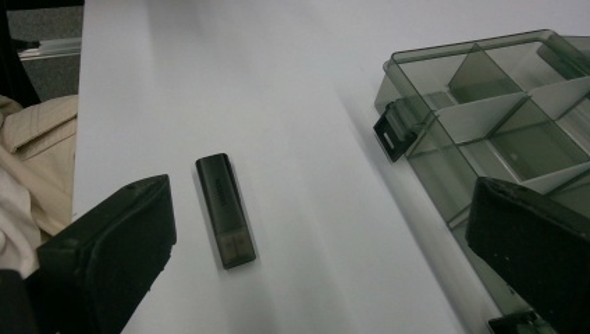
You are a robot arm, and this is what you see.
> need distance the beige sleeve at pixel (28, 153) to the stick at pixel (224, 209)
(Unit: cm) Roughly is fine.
approx 21 centimeters
